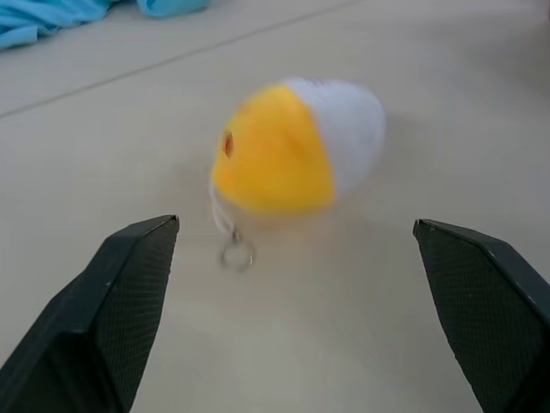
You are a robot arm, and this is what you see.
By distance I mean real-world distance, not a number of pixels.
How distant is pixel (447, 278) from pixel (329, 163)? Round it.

3 in

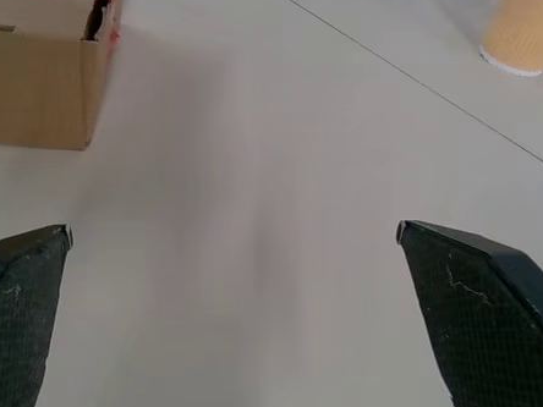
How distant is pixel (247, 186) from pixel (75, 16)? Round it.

5 in

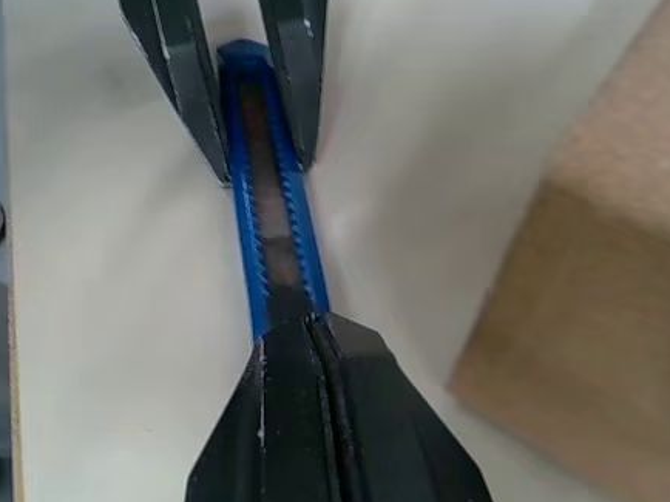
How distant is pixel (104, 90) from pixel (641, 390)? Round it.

6 in

